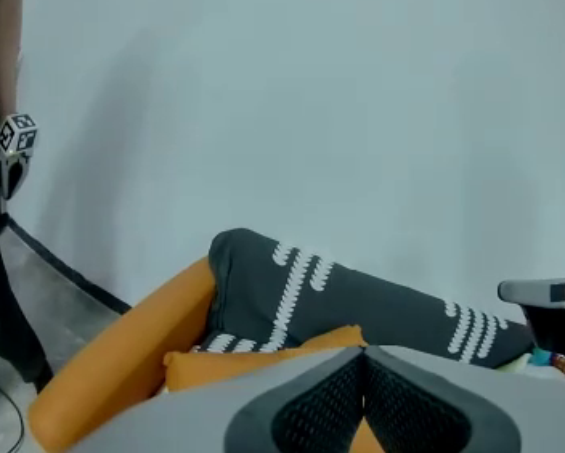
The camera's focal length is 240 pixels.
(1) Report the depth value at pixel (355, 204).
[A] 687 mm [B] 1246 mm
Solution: [A]
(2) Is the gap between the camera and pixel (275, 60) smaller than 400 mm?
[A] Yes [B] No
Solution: [B]
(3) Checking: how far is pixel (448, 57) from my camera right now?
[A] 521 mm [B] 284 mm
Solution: [A]
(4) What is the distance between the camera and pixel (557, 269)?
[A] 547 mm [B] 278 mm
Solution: [A]
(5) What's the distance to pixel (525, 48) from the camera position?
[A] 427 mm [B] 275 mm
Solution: [A]
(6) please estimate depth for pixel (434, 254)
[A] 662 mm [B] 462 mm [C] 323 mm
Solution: [A]
